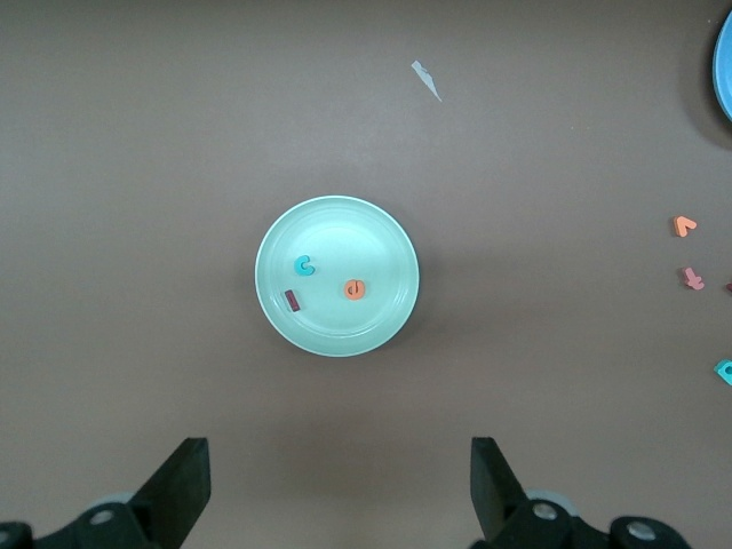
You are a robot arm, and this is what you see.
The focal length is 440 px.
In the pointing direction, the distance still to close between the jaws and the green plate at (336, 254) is 391 millimetres.
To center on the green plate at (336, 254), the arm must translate left.
